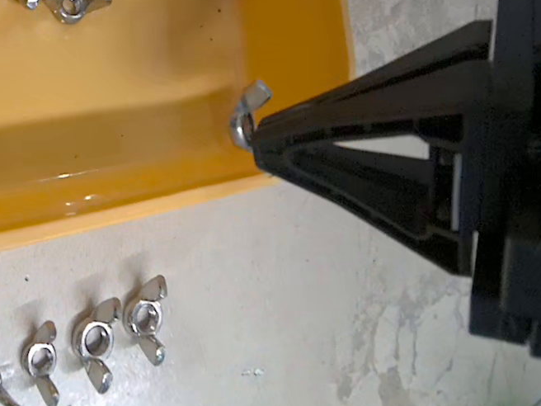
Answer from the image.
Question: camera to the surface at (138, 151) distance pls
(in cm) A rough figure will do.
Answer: 28 cm

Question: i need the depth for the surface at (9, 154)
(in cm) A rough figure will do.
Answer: 23 cm

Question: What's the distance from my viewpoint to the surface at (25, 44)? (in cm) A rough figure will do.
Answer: 23 cm

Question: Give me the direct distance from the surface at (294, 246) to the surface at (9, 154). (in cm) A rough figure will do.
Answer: 19 cm

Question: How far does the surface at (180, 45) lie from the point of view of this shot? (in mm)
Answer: 299 mm

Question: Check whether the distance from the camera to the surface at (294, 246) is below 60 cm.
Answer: yes

